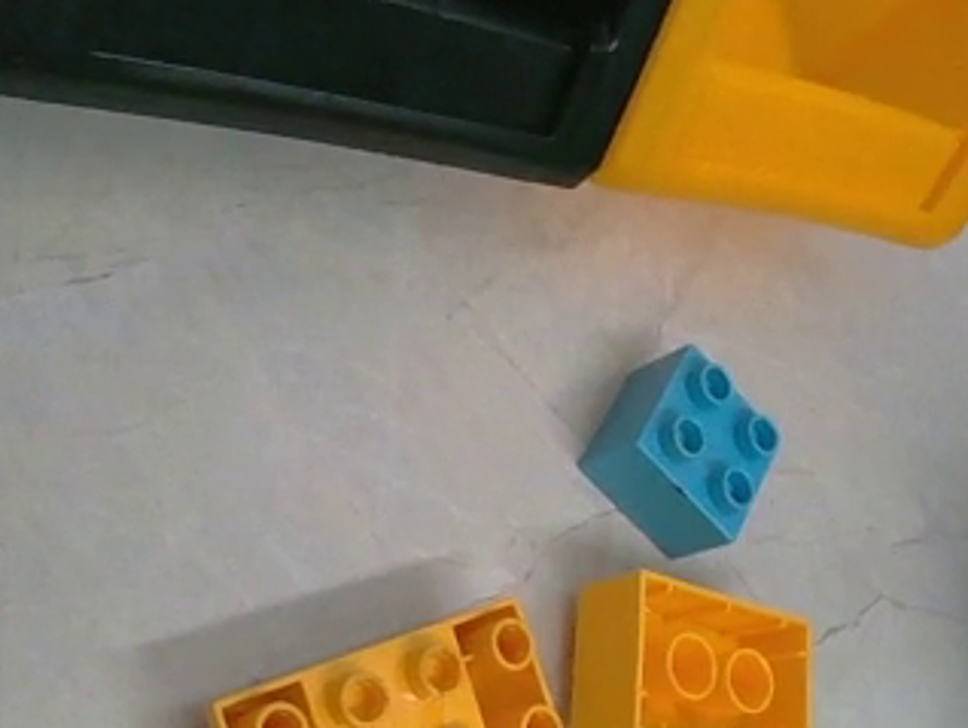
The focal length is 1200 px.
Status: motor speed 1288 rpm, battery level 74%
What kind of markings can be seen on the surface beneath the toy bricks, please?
Thin, dark, crack-like lines
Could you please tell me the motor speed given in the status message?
1288 rpm
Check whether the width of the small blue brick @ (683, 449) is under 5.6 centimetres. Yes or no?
Yes.
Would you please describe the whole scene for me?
A blue toy brick sits on a pale grey surface with yellow-orange toy bricks below it, partly cut off by the bottom edge of the photo. Along the top are parts of a black plastic object and a yellow-orange plastic object.
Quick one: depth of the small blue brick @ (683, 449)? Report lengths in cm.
24.4 centimetres.
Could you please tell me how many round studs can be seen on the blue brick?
Four round studs can be seen on the blue brick.
